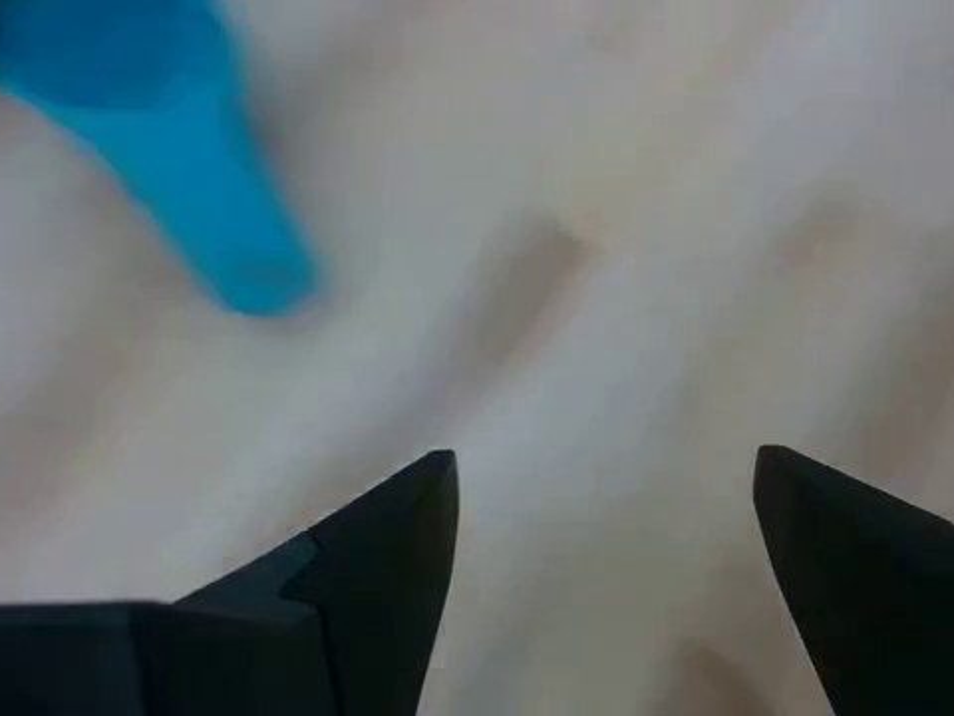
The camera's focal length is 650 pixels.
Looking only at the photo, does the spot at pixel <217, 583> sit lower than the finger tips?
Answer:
Yes.
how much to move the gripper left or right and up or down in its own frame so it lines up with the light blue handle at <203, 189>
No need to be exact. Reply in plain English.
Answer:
The alignment correction needed for the light blue handle at <203, 189> in the gripper frame is 11cm to the left and 4cm up.
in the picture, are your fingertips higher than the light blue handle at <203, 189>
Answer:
No.
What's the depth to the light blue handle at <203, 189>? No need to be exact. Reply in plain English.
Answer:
In this image, the depth of the light blue handle at <203, 189> is roughly 19cm.
